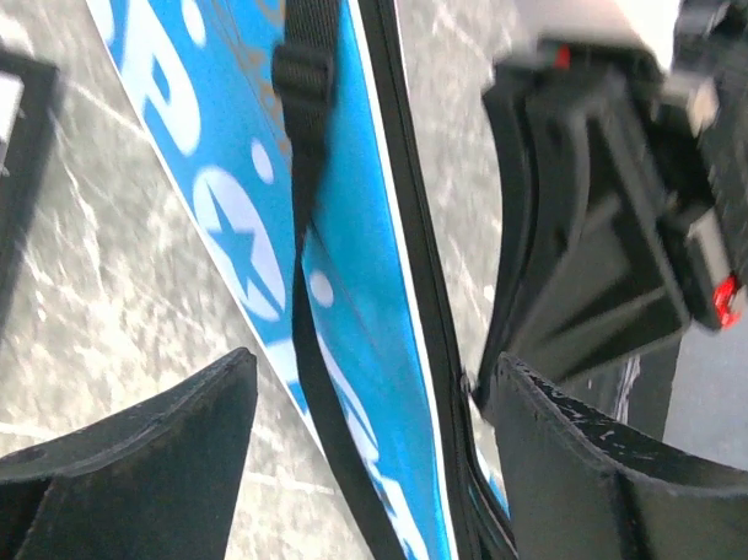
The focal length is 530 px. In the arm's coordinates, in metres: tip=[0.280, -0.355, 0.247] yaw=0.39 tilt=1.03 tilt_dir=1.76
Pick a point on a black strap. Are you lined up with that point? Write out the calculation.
Black strap: at (305, 54)
Spot straight below the gripper: (282, 357)
Gap right in the image ≈ -0.021 m (measured in the arm's xy plane; from this camera angle, the point appears right of the landing spot)
Gap up in the image ≈ 0.094 m
Image right, in the arm's axes = (cos(yaw), sin(yaw)) = (cos(0.39), sin(0.39)) = (0.925, 0.380)
Image up, in the arm's axes = (-sin(yaw), cos(yaw)) = (-0.380, 0.925)
Move = gap right × image right + gap up × image up = -0.021 × (0.925, 0.380) + 0.094 × (-0.380, 0.925) = (-0.055, 0.079) m
Target = tip + move = (0.280, -0.355) + (-0.055, 0.079) = (0.225, -0.276) m
Length of the move = √((-0.055)² + 0.079²) = 0.096 m
Lined up (within 0.02 m)? 0.096 ≥ 0.02, so no
